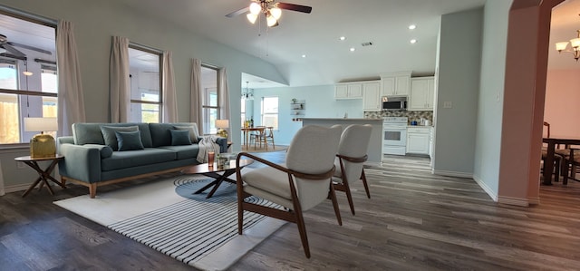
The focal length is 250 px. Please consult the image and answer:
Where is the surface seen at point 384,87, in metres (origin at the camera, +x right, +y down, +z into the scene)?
(2.89, -1.46, 7.52)

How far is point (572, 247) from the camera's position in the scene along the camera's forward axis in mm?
1887

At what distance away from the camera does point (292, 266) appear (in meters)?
1.59

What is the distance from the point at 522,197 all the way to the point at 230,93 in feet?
19.5

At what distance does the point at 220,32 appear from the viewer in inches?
211

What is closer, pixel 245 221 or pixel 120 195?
pixel 245 221

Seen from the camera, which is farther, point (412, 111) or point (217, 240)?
point (412, 111)

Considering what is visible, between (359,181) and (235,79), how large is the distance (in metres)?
4.42

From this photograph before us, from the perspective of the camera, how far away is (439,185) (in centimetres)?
368

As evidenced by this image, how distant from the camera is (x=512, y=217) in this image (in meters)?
2.46

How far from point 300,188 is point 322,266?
0.52m

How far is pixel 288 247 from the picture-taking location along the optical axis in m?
1.83

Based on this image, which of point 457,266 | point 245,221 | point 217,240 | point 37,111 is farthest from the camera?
point 37,111

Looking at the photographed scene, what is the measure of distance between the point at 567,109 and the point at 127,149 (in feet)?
31.1

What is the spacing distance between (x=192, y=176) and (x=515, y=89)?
449cm

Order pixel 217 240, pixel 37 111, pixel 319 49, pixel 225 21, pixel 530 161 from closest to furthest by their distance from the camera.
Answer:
pixel 217 240 → pixel 530 161 → pixel 37 111 → pixel 225 21 → pixel 319 49

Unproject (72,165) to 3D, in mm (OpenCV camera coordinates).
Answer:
(-2640, 364, 2998)

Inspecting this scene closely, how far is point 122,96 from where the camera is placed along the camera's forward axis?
4.14m

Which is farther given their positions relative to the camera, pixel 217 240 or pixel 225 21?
pixel 225 21

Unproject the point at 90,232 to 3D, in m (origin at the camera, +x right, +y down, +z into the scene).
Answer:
(-1.64, 0.80, 2.03)

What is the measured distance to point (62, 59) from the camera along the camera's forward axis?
134 inches

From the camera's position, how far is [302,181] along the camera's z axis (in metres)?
1.76

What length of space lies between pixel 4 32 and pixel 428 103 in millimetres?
8543
